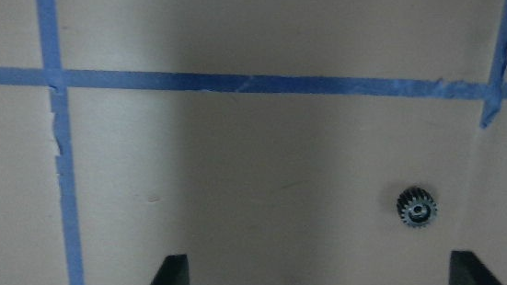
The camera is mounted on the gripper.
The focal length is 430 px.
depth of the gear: 25.0 cm
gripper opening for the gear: 2.6 cm
